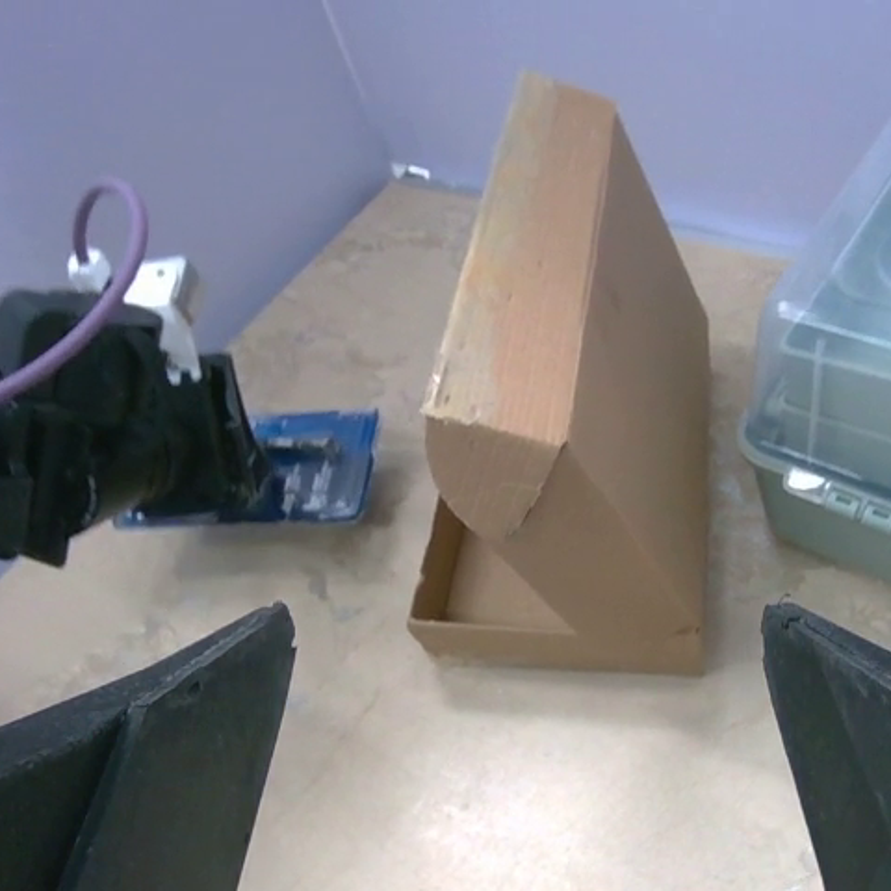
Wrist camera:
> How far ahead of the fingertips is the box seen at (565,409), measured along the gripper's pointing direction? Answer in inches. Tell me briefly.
Roughly 6.6 inches.
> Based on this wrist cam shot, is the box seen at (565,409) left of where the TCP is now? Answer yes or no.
No.
